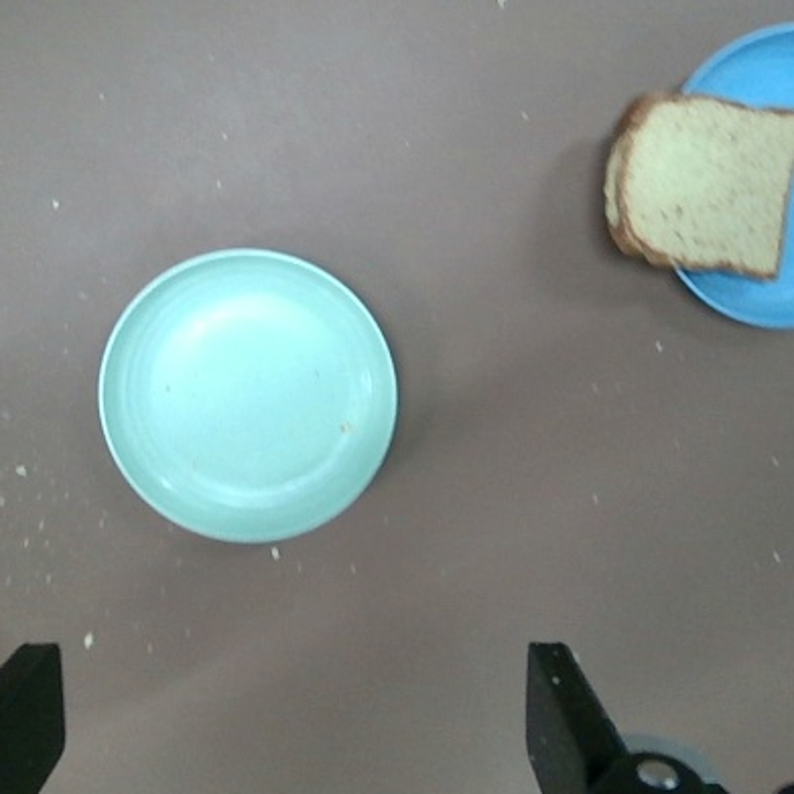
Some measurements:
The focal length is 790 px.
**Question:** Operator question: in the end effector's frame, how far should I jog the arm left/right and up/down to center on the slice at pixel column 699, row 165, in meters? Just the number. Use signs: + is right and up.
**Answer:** (0.233, 0.157)

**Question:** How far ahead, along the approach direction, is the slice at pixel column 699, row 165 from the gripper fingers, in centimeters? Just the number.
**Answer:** 34.9

